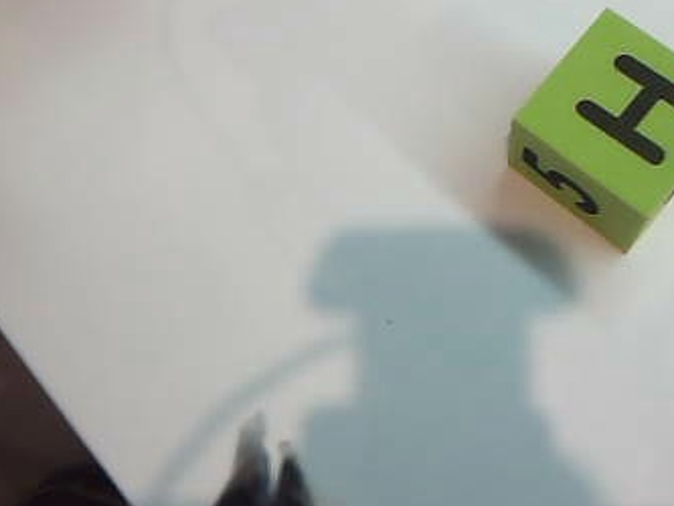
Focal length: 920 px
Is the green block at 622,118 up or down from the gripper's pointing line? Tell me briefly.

Move the gripper down.

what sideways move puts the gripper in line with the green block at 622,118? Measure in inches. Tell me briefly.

3.5 inches to the right or so.

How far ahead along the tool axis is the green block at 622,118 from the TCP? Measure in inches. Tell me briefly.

Something like 7.3 inches.

